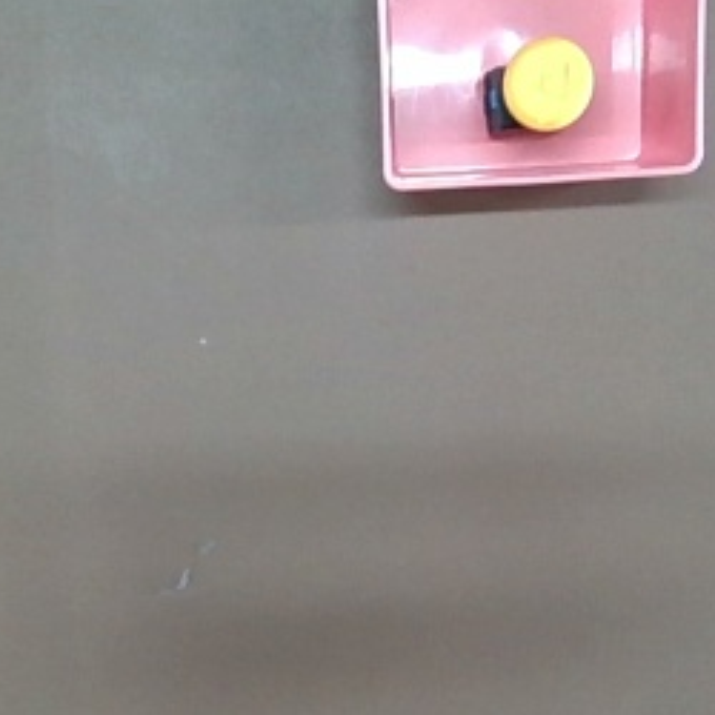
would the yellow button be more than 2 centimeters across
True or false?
True.
